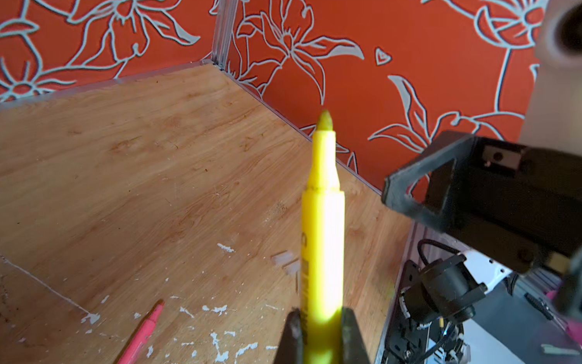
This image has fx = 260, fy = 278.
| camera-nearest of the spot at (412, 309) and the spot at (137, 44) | The spot at (412, 309). |
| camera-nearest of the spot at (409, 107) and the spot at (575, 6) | The spot at (575, 6). |
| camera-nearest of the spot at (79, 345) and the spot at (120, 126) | The spot at (79, 345). |
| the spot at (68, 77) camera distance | 55.6 cm. |
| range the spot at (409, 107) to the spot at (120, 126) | 62.8 cm. |
